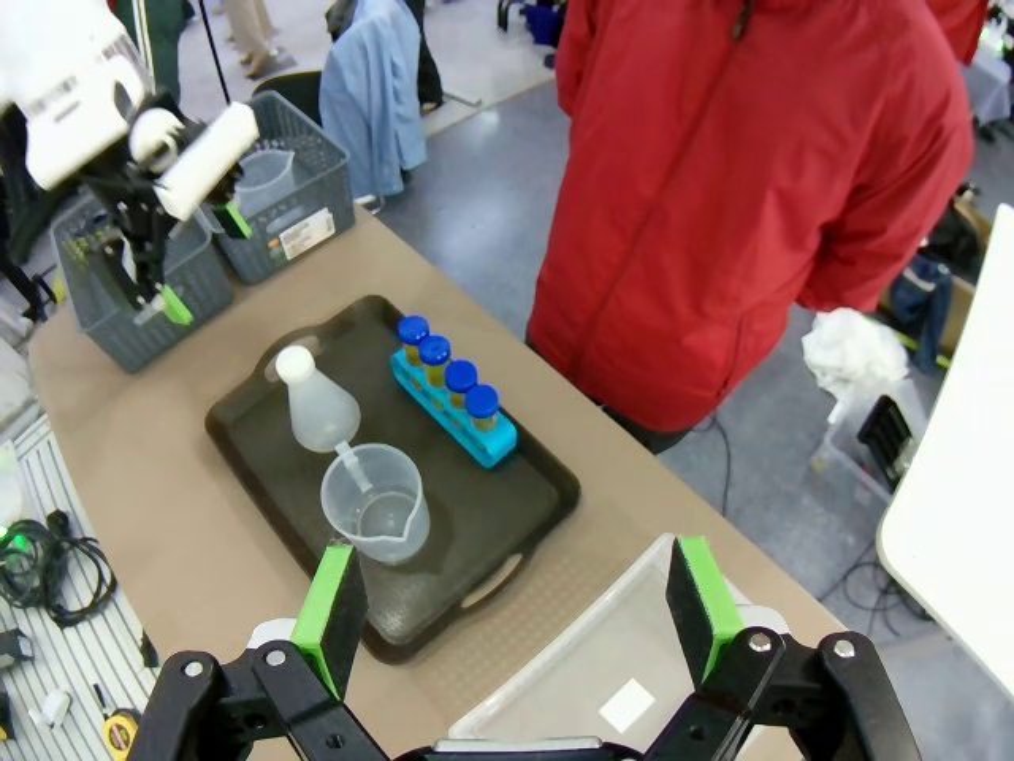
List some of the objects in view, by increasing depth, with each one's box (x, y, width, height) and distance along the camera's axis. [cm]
white plastic tray: [450, 534, 337, 219]; 53.8 cm
yellow tape measure: [103, 709, 36, 52]; 54.7 cm
clear plastic beaker: [320, 444, 109, 120]; 60.1 cm
white plastic bottle: [276, 346, 85, 107]; 60.4 cm
blue test tube rack: [391, 349, 127, 120]; 60.7 cm
dark brown tray: [206, 295, 374, 368]; 61.7 cm
black cable: [0, 511, 117, 117]; 66.9 cm
gray plastic basket: [52, 197, 181, 176]; 67.3 cm
gray plastic basket: [217, 92, 138, 192]; 75.9 cm
white plastic bag: [0, 341, 33, 87]; 157.2 cm
light blue jacket: [320, 0, 106, 198]; 168.3 cm
white plastic bag: [802, 308, 106, 92]; 174.1 cm

